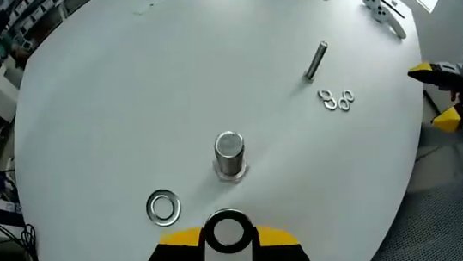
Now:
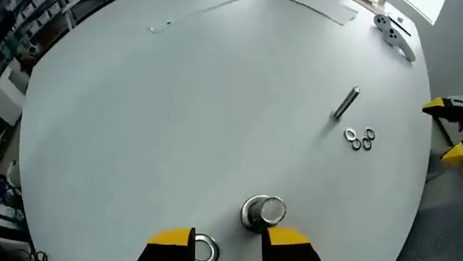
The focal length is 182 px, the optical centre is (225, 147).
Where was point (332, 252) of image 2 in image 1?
[305, 216]
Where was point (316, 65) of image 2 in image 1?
[293, 33]
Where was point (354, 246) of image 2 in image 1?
[332, 212]
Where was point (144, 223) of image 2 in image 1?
[116, 179]
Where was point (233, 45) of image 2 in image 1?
[210, 18]
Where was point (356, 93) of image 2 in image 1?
[324, 47]
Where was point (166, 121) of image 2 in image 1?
[142, 86]
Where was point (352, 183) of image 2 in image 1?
[328, 143]
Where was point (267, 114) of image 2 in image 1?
[236, 75]
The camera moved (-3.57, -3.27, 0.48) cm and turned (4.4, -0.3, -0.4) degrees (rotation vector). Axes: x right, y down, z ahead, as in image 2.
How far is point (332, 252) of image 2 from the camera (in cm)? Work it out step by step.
Match in image 1: (305, 216)
Lens distortion: too large to triangulate
Estimated depth ≈ 14.8 cm
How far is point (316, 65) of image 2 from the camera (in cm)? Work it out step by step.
Match in image 1: (293, 33)
Lens distortion: too large to triangulate
Estimated depth ≈ 25.1 cm
